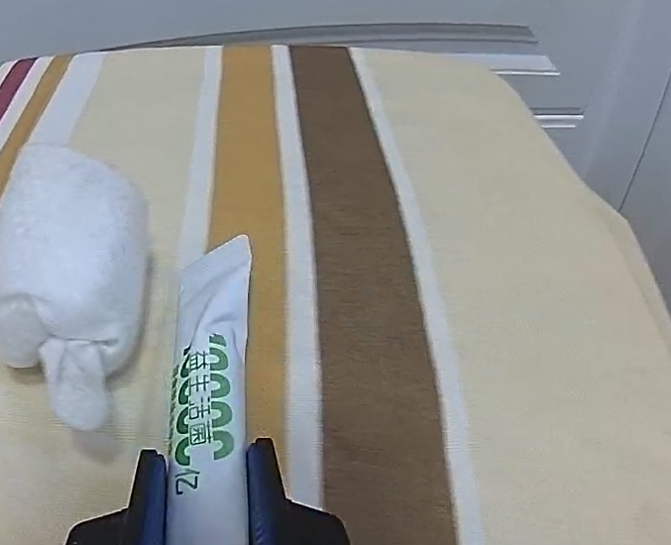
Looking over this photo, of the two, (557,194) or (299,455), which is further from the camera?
(557,194)

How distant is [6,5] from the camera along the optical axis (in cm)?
36.4

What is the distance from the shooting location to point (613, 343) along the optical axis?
0.17m

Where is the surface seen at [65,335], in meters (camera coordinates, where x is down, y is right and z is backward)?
(0.014, -0.060, -0.127)

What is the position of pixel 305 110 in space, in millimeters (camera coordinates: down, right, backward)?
(-66, -10, -242)

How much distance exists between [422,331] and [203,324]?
60 millimetres

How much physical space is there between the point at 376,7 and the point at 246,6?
107 mm

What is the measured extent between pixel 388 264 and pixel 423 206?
0.106ft

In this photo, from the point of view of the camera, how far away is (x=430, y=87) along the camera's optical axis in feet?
0.88

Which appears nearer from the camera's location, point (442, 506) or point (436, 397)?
point (442, 506)

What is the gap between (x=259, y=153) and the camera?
219 mm

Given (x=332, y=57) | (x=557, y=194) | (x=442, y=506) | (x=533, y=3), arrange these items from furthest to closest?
(x=533, y=3), (x=332, y=57), (x=557, y=194), (x=442, y=506)

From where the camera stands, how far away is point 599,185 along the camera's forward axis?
2.138 feet

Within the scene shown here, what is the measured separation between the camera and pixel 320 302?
0.17 meters

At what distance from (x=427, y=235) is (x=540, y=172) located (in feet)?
0.22

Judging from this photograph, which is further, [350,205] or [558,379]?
[350,205]

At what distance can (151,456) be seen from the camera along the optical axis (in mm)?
111

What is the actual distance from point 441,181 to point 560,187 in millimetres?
49

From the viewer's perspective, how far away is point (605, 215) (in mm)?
221

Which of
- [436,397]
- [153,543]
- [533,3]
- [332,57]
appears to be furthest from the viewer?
[533,3]

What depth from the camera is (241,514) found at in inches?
4.10

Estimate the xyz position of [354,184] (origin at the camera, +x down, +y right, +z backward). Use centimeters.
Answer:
(-3.0, 0.7, -20.9)

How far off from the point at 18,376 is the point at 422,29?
1.477 ft
